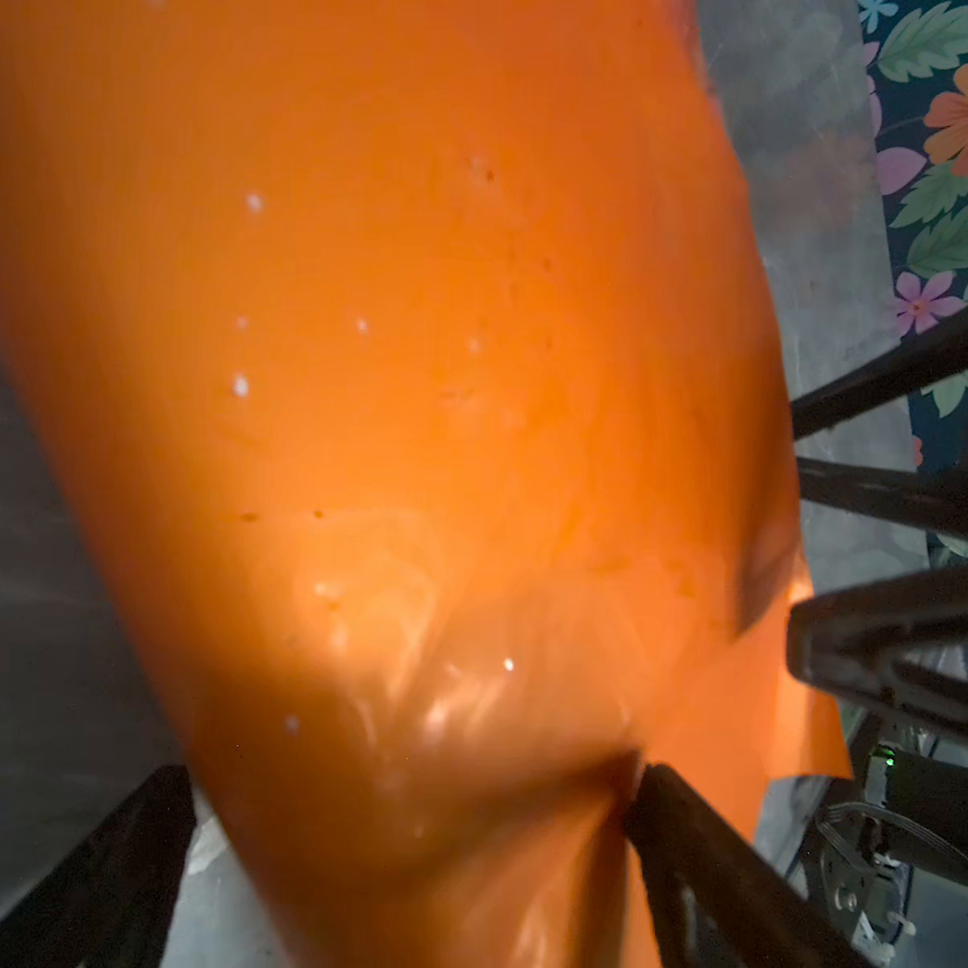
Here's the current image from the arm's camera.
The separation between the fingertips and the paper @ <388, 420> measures 6.8 cm.
